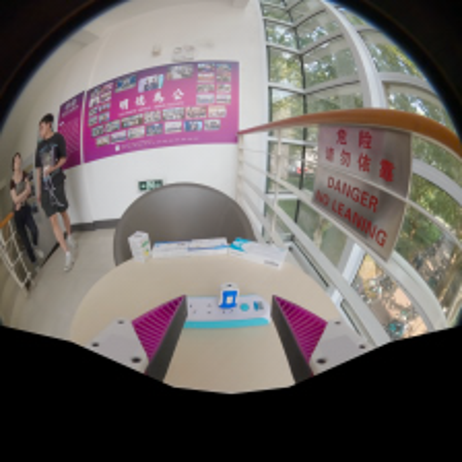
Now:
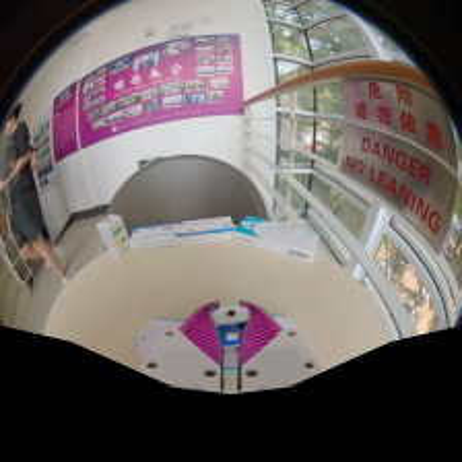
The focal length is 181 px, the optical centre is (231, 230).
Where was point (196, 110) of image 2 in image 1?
[195, 137]
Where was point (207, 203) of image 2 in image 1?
[203, 226]
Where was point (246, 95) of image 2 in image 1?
[241, 125]
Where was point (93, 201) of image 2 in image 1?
[92, 215]
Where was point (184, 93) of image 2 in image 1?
[184, 120]
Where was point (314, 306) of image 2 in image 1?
[280, 294]
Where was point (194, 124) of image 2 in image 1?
[192, 151]
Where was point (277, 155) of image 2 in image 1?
[266, 185]
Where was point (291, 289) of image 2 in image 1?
[265, 284]
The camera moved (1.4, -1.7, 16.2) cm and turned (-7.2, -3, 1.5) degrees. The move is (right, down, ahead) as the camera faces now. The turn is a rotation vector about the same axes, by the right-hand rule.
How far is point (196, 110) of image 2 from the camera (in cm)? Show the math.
Match in image 1: (195, 137)
Lens distortion: too large to triangulate
Estimated depth ≈ 164.5 cm
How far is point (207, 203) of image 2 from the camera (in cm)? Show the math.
Match in image 1: (203, 226)
Lens distortion: small
Without the rotation = (203, 226) rotated by (7.2, 3, -1.5) degrees = (212, 204)
Disparity in x = 212 - 207 = 5 px, too small to triangulate
Estimated depth ≈ 96.0 cm
